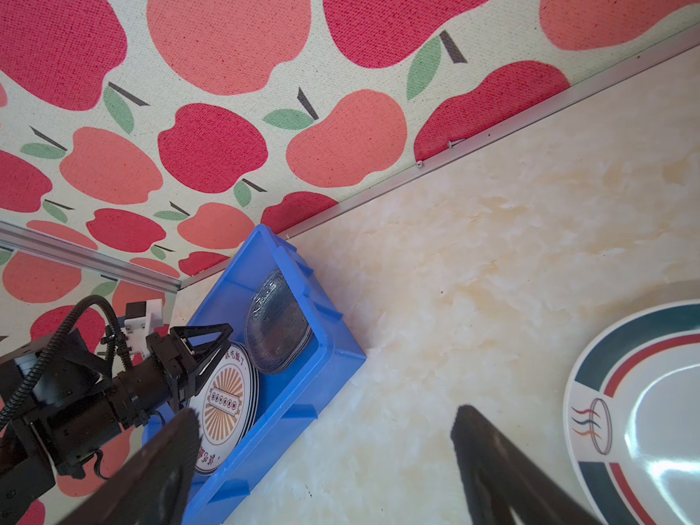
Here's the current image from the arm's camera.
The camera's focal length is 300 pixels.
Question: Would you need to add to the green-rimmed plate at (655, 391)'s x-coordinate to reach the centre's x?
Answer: no

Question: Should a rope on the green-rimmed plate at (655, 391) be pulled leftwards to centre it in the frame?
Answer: yes

